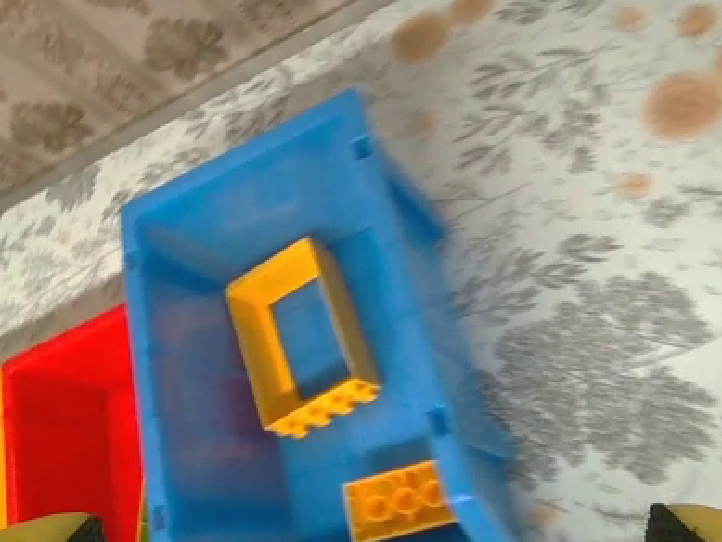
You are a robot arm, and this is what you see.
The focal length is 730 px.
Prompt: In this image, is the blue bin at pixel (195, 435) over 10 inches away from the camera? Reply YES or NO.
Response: YES.

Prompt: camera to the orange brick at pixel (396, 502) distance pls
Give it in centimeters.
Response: 37.6 centimeters.

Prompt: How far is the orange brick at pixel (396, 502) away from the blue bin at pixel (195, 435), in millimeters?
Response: 109 millimeters.

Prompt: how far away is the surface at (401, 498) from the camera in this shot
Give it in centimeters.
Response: 37.8 centimeters.

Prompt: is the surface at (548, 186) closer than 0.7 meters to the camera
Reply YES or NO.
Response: YES.

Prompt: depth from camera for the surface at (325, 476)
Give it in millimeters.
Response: 420 millimeters.

